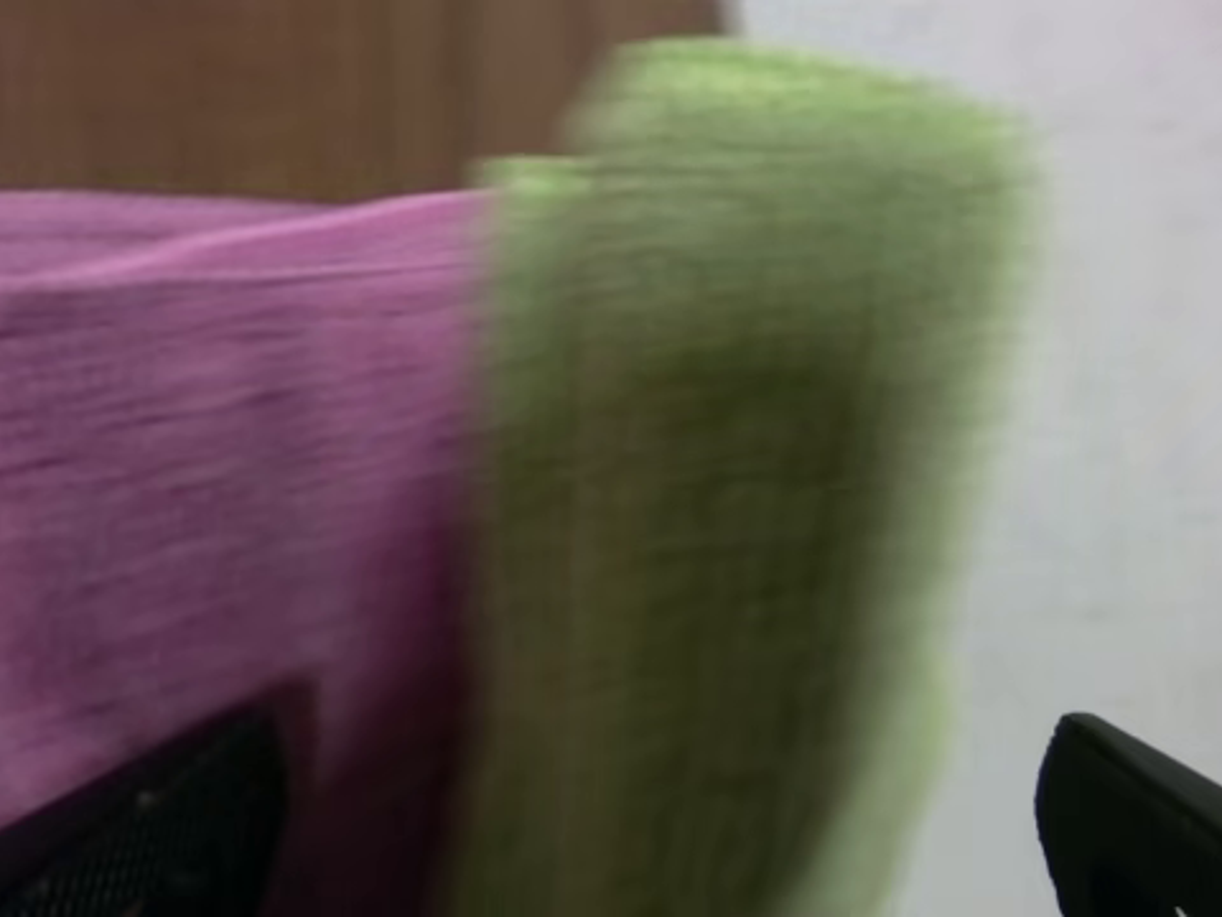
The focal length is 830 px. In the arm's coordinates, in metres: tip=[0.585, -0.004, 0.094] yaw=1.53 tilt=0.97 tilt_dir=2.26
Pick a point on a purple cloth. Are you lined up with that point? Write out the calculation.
Purple cloth: at (151, 373)
Going straight down, the gripper lands at: (476, 715)
Offset right in the image ≈ -0.044 m
Offset up in the image ≈ 0.042 m
Image right, in the arm's axes = (cos(yaw), sin(yaw)) = (cos(1.53), sin(1.53)) = (0.041, 0.999)
Image up, in the arm's axes = (-sin(yaw), cos(yaw)) = (-0.999, 0.041)
Move = offset right × image right + offset up × image up = -0.044 × (0.041, 0.999) + 0.042 × (-0.999, 0.041) = (-0.044, -0.042) m
Target = tip + move = (0.585, -0.004) + (-0.044, -0.042) = (0.541, -0.046) m
Length of the move = √((-0.044)² + (-0.042)²) = 0.061 m
Lined up (within 0.02 m)? 0.061 ≥ 0.02, so no
